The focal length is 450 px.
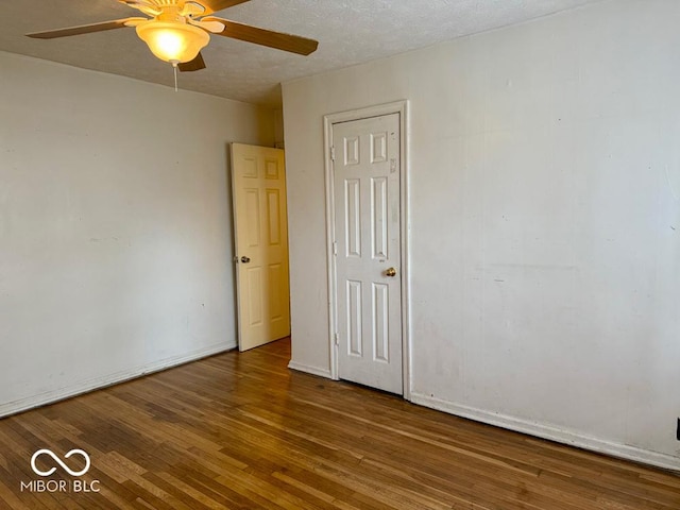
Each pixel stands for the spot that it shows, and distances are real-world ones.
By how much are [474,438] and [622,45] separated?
233 centimetres

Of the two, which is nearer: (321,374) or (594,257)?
(594,257)

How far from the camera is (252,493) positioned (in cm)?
219

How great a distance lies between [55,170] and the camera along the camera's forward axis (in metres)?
3.26

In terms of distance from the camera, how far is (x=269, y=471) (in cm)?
238

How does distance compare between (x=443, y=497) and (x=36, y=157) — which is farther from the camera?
(x=36, y=157)

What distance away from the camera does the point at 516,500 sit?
2117mm

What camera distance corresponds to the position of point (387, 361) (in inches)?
133

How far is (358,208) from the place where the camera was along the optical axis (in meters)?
3.41

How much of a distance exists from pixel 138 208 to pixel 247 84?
1401mm

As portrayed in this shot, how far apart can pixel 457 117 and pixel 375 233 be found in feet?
3.26

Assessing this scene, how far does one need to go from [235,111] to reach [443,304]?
2.87 m

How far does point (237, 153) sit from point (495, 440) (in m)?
3.27

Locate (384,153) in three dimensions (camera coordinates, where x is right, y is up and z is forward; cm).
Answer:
(32, 73, 322)

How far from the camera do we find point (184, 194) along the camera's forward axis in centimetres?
408

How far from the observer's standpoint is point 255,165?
4.47 meters

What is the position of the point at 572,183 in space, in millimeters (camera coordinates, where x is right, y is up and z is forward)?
(1303, 402, 2500)

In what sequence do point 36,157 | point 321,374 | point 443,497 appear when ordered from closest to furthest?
point 443,497 < point 36,157 < point 321,374

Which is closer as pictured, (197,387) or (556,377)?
(556,377)

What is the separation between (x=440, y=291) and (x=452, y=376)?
58 cm

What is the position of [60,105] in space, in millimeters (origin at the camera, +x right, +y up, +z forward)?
(-2052, 1094, 3266)

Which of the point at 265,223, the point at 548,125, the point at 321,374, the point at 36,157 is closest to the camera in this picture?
the point at 548,125

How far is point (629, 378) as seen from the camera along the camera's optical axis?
95.2 inches
